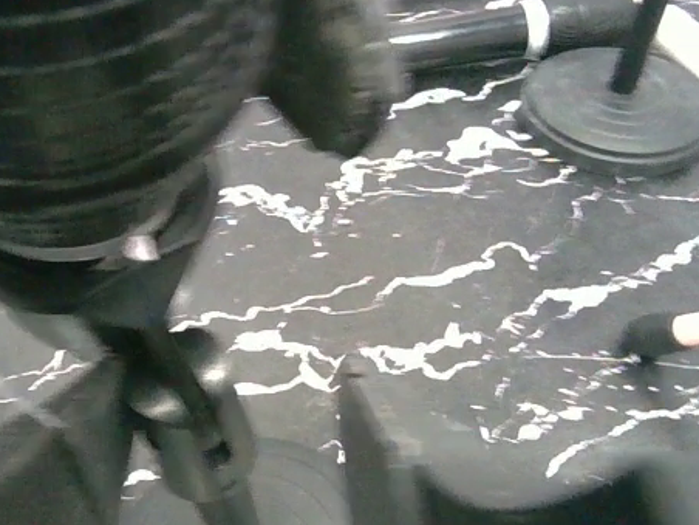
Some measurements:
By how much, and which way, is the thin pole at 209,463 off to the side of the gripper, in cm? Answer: Left: 0.5 cm.
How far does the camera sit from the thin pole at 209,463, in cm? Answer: 13.6 cm.
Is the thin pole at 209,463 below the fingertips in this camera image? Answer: Yes.
